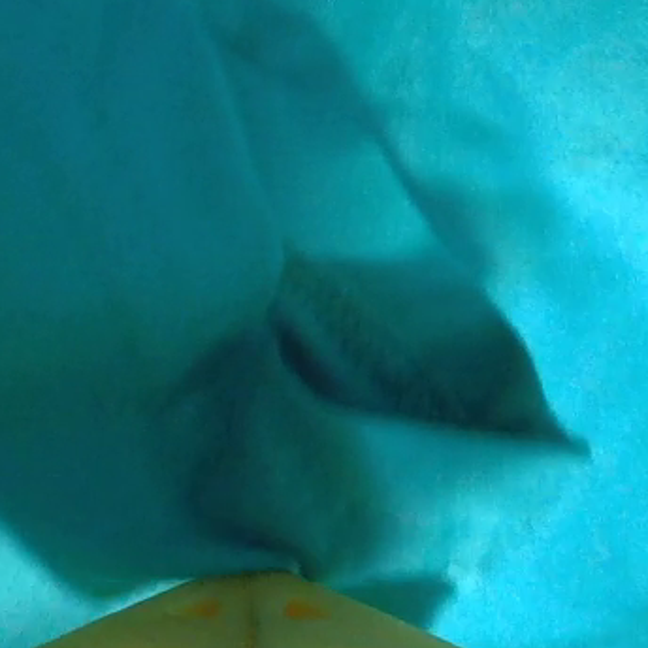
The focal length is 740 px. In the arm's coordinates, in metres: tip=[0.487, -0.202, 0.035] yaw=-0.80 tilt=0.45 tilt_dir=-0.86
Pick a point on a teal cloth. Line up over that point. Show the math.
Teal cloth: at (17, 172)
Going straight down, the gripper lands at: (222, 561)
Error right in the image ~ -0.018 m
Error up in the image ~ 0.054 m
Image right, in the arm's axes = (cos(yaw), sin(yaw)) = (cos(-0.80), sin(-0.80)) = (0.697, -0.717)
Image up, in the arm's axes = (-sin(yaw), cos(yaw)) = (0.717, 0.697)
Move = error right * image right + error up * image up = -0.018 * (0.697, -0.717) + 0.054 * (0.717, 0.697) = (0.026, 0.051) m
Target = tip + move = (0.487, -0.202) + (0.026, 0.051) = (0.513, -0.151) m
Distance to move = sqrt(0.026**2 + 0.051**2) = 0.057 m
Lined up already (within 0.02 m)? 0.057 >= 0.02, so no
